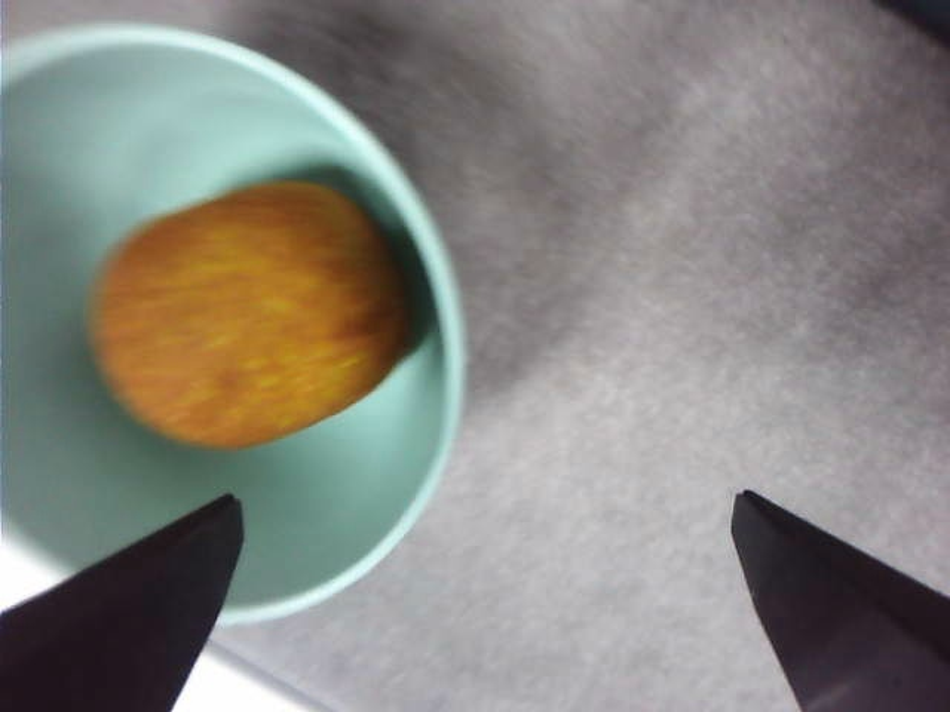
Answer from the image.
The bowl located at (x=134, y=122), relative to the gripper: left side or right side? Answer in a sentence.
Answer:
In this image, the bowl located at (x=134, y=122) sits on the gripper's left.
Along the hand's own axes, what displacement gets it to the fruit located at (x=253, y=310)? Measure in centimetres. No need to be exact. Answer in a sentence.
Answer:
In the end effector's own frame, reaching the fruit located at (x=253, y=310) takes a move of 5 centimetres left, 3 centimetres up and 2 centimetres forward.
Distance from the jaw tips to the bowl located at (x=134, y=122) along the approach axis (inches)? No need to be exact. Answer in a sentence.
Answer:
The forward offset of the bowl located at (x=134, y=122) from the gripper's fingertips along the gripper's axis is 2 inches.
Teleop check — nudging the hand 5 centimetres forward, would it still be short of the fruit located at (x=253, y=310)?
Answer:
No.
